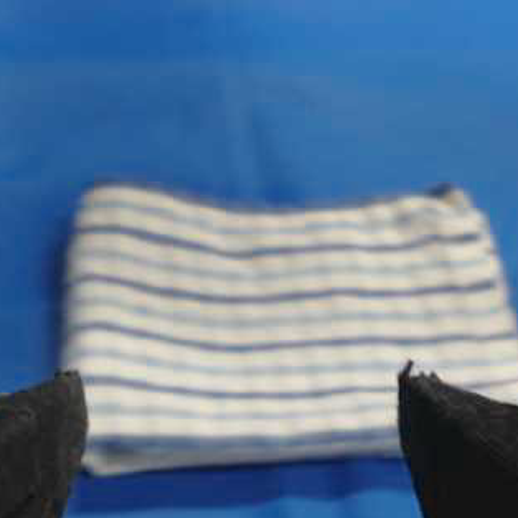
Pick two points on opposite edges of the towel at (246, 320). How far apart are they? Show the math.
Physical size: about 18.1 cm
Endpoints: (61, 333), (509, 303)
Size in pixels = sqrt((509 - 61)^2 + (333 - 303)^2) = 449 px
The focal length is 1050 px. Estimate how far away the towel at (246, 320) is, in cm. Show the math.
Depth = focal length * physical size / size in pixels = 1050 * 18.1 / 449 = 42.3 cm
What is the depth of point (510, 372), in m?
0.40
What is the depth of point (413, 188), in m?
0.49
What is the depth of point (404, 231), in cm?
46.0
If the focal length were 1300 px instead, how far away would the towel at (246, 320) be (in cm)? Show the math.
Depth = focal length * physical size / size in pixels = 1300 * 18.1 / 449 = 52.4 cm
